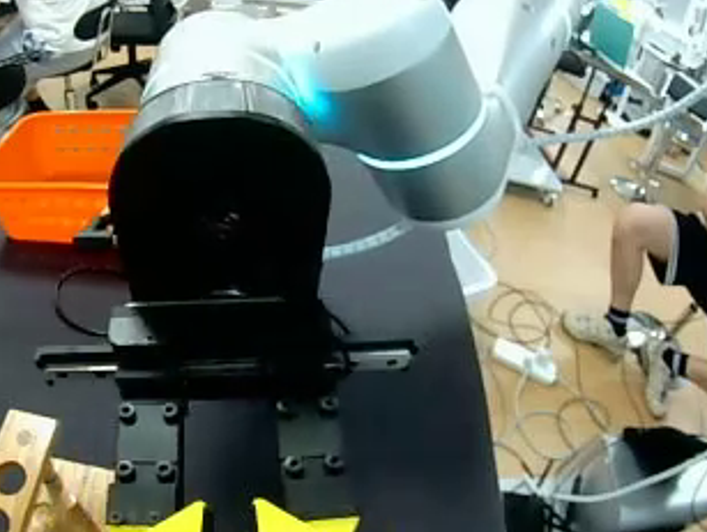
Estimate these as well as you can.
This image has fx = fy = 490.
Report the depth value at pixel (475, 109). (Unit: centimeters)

Depth: 28.9 centimeters.

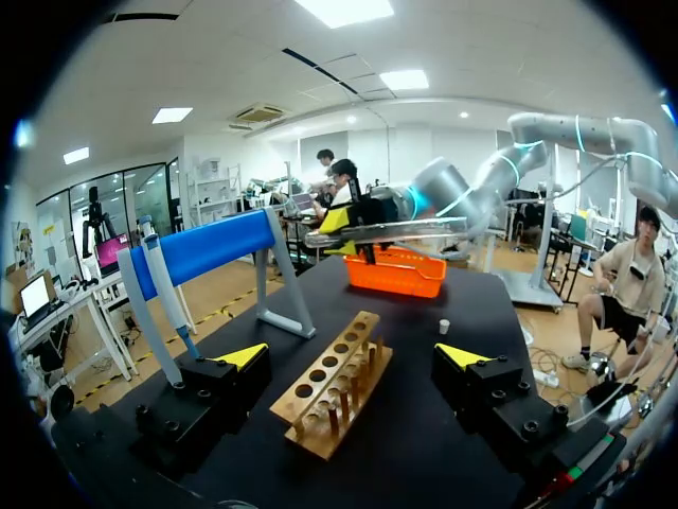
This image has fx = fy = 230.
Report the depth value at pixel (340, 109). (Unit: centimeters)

Depth: 344.6 centimeters.

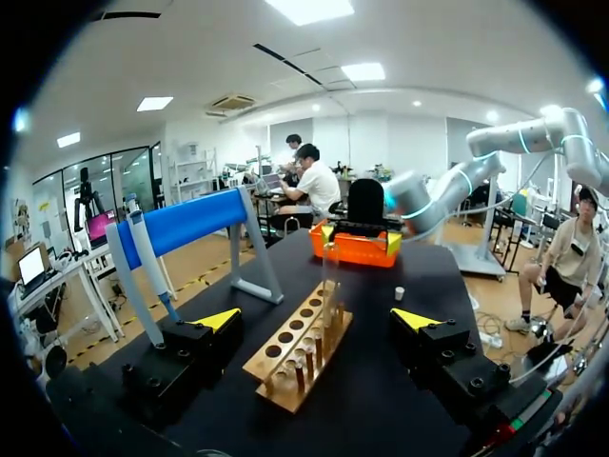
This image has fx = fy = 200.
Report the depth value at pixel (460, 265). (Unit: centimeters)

Depth: 180.2 centimeters.

